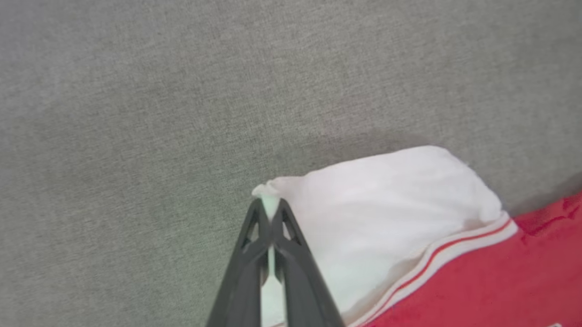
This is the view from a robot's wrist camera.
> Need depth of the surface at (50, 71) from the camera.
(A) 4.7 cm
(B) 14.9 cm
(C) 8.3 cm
(B)
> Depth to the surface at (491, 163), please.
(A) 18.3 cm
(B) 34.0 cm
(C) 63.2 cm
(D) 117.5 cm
(A)
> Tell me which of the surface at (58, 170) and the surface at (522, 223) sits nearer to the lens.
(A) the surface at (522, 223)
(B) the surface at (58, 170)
(B)
